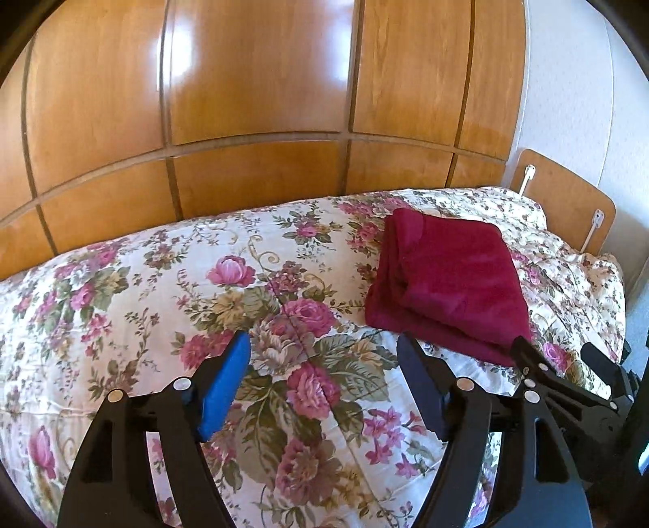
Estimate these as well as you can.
From the viewpoint of this photo, the dark red garment near [450, 280] is 225 millimetres away.
Measured from the camera, the farther of the floral bedspread near [162, 292] and the wooden wardrobe near [259, 101] is the wooden wardrobe.
The spot at [151, 338] lies at roughly 221 millimetres from the camera.
Of the spot at [314, 451] and the spot at [130, 134], the one sitting further away is the spot at [130, 134].
Between the spot at [469, 251] and the spot at [171, 144], the one closer to the camera is the spot at [469, 251].
